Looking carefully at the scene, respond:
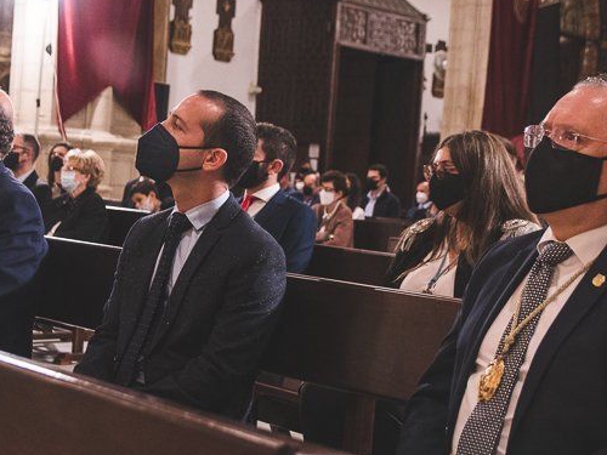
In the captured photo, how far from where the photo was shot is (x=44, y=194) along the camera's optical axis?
746 centimetres

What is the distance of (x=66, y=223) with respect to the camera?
6.42 meters

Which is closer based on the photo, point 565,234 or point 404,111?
point 565,234

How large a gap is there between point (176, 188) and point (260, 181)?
1919 mm

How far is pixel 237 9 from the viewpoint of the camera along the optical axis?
15.0 meters

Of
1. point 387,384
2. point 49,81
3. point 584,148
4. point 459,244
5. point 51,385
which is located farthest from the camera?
point 49,81

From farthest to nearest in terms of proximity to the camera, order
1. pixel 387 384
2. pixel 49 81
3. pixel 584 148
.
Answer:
pixel 49 81 → pixel 387 384 → pixel 584 148

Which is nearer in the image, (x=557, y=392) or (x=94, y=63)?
(x=557, y=392)

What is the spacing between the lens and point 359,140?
1685 cm

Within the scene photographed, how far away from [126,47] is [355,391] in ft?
24.1

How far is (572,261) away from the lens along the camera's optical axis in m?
2.23

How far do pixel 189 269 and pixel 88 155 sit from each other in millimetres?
4192

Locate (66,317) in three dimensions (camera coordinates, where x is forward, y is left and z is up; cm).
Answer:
(399, 92, -35)

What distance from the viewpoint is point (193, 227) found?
3072mm

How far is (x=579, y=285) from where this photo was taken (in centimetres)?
211

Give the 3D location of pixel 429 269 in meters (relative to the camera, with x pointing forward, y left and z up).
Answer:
(3.76, -0.46, -0.15)

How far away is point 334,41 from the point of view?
15081mm

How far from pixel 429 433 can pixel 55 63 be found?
767cm

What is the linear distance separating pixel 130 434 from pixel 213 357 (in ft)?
3.93

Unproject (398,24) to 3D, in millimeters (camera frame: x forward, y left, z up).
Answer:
(16266, -1497, 3187)

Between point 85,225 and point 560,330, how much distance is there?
4.76m

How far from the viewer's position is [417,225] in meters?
3.91

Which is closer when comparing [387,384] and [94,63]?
[387,384]
